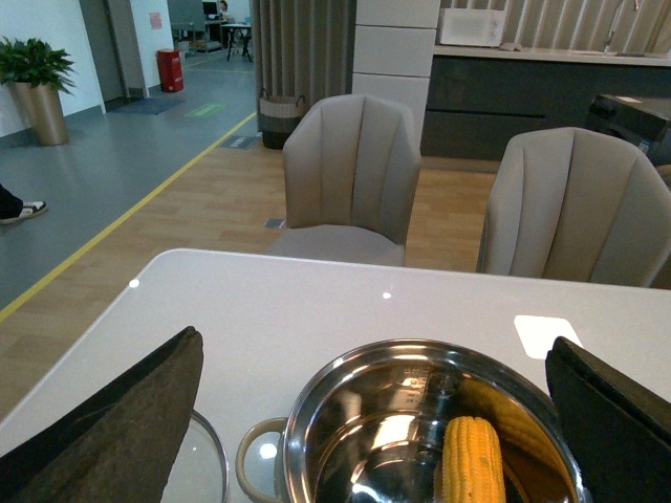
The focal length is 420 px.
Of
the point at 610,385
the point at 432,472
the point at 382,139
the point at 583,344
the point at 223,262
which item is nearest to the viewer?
the point at 610,385

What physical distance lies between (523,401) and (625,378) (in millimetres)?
320

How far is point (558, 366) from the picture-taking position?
0.313ft

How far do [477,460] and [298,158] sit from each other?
4.101 ft

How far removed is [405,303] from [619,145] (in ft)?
2.74

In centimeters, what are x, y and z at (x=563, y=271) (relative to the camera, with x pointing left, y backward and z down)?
(-66.4, -120.7, 4.1)

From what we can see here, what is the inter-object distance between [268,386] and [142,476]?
49.1 cm

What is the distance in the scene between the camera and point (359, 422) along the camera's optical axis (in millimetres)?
405

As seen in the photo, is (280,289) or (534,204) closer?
(280,289)

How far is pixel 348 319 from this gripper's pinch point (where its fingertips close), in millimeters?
579

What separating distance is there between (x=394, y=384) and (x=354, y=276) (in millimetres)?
388

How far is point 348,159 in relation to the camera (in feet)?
4.98

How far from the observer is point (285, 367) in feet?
1.90

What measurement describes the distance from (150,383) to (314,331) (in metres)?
0.58

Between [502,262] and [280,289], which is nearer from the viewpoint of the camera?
[280,289]

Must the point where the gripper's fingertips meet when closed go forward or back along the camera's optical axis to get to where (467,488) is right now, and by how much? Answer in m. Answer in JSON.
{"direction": "forward", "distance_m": 0.234}

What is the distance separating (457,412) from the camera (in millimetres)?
410

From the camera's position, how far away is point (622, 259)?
1122 millimetres

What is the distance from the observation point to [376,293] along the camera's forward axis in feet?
2.42

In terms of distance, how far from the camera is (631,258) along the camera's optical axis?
1103 mm

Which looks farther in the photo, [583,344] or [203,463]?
[583,344]

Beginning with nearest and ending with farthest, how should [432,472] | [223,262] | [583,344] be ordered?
1. [432,472]
2. [583,344]
3. [223,262]

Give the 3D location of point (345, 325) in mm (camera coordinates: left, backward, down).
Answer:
(-17, -662, 106)

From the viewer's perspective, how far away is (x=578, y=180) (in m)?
1.12

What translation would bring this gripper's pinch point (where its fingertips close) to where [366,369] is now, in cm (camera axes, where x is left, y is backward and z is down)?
(-2.1, -29.2, 8.3)

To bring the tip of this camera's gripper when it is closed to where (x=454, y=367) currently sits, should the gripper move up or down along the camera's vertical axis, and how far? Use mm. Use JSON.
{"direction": "down", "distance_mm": 83}

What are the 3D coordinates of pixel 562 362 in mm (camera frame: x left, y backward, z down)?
(-52, -94, 24)
